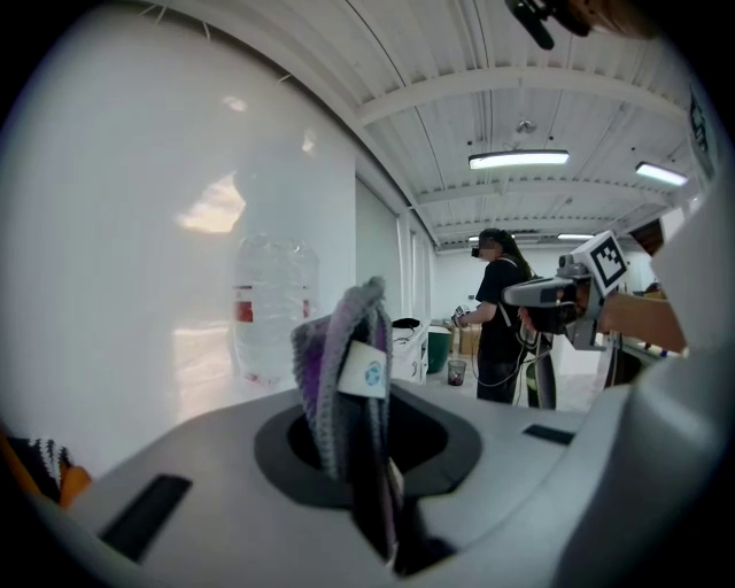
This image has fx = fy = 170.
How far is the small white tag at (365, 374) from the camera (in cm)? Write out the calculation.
True size ≈ 2.2 cm
Endpoints: (360, 396), (373, 347)
Apparent size = √((373 − 360)² + (396 − 347)²) = 51 px
Depth = focal length × true size / apparent size = 170 × 2.2 / 51 = 7.3 cm
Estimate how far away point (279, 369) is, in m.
0.440
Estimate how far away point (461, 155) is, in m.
1.618
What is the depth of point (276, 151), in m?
0.742
